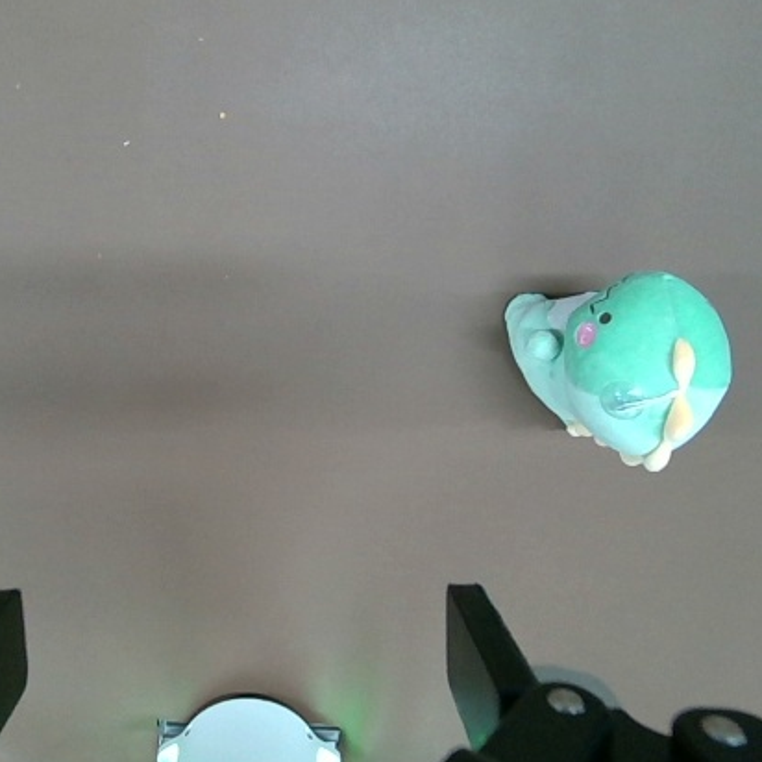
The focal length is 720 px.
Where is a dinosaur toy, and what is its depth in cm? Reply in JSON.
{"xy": [626, 367], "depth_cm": 45.6}
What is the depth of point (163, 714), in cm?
73.4
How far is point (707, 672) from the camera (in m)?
0.706
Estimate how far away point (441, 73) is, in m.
0.571
